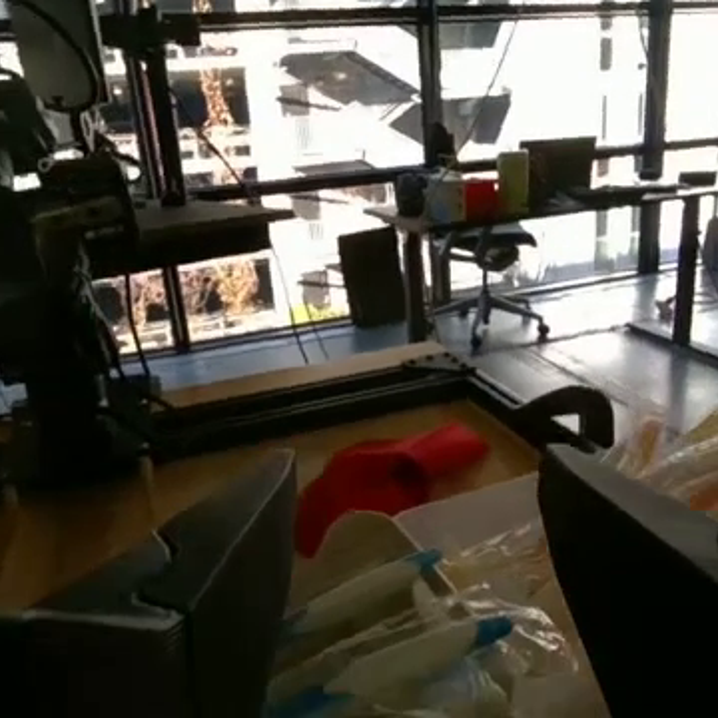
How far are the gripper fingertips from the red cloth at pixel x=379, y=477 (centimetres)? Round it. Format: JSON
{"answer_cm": 35}
